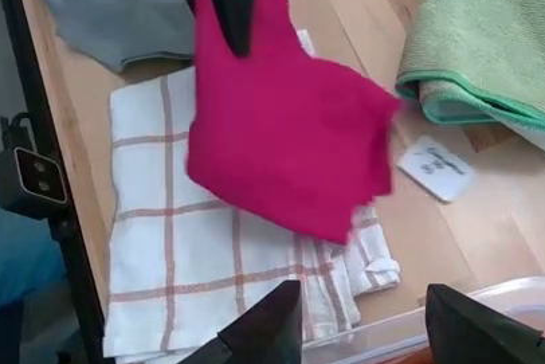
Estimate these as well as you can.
Is it true that the white tag at <435, 168> is anywhere but the left half of the image?
1. no
2. yes
-> 2
Which vertical edge of the frame is the closest one to the green towel at <537, 55>, right or left?
1. left
2. right
-> 2
Which side of the photo is the white tag at <435, 168> not on, right or left?
1. right
2. left
-> 2
Does hugging the left side of the frame give less or more clearance from the grey towel at <125, 20> than hugging the right side?
1. more
2. less
-> 2
